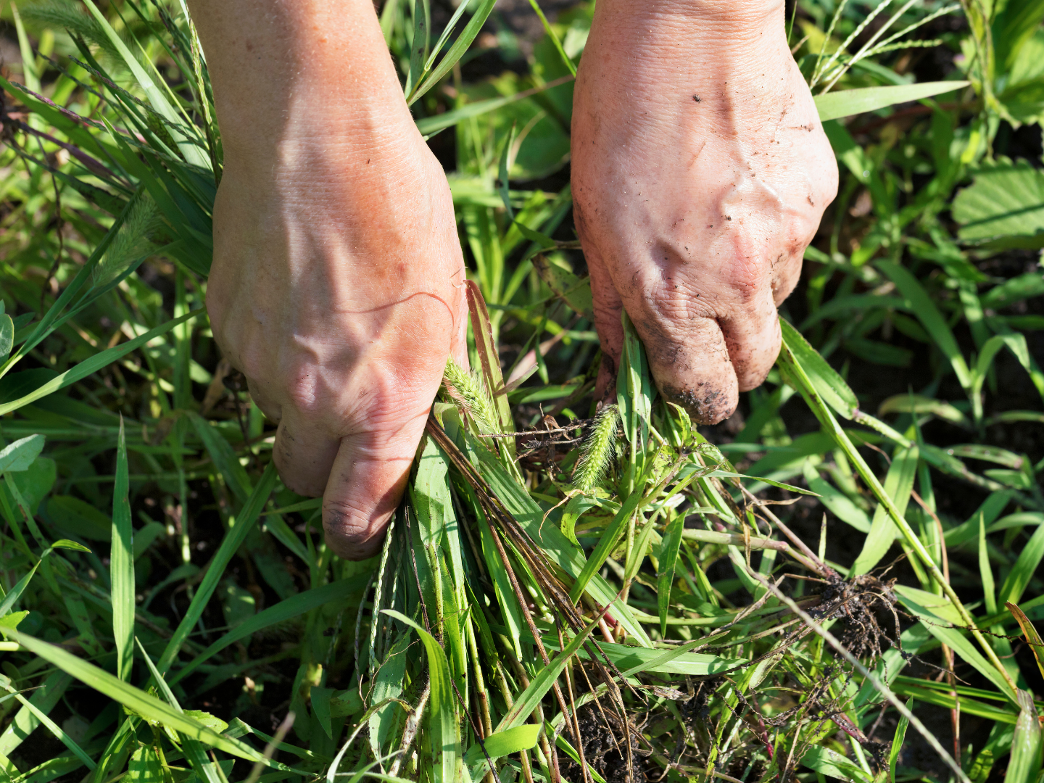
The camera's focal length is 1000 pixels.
Prompt: Would you say the point at (728, 275) is behind the green leaf at (136, 698), depth-wise, from the camera's view? (Y/N)
Response: Y.

Prompt: Does the gap between the lens and the point at (778, 135) exceed 70 cm? (Y/N)
Response: N.

Prompt: Along the viewing direction, how far away is the point at (678, 28)? Give it in centimetres. A rough figure will do.
Response: 41 cm.

Prompt: In this picture, how far from the camera is the point at (497, 623)? Give it in centimetres. A rough figure will do.
Response: 45 cm.

Prompt: How far is the point at (497, 623) to the green leaf at (136, 698)? Give it in centimetres. A rough figure will do.
Response: 15 cm.

